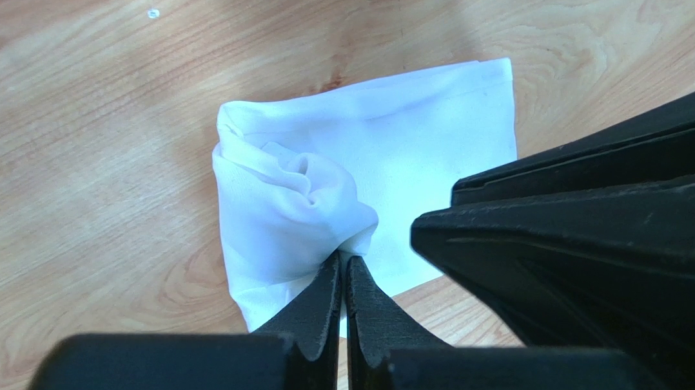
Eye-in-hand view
the spot at pixel (456, 315) depth beyond the spot at pixel (2, 23): 6.3 cm
camera range to the spot at pixel (237, 140): 13.6 cm
viewer distance to the spot at pixel (143, 331): 14.9 cm
distance the spot at pixel (19, 82) to the spot at pixel (456, 315): 18.0 cm
3D dist the spot at pixel (611, 42) to the spot at pixel (143, 331): 21.9 cm
deeper object, the spot at pixel (200, 185) vs the spot at pixel (611, 42): The spot at pixel (611, 42)
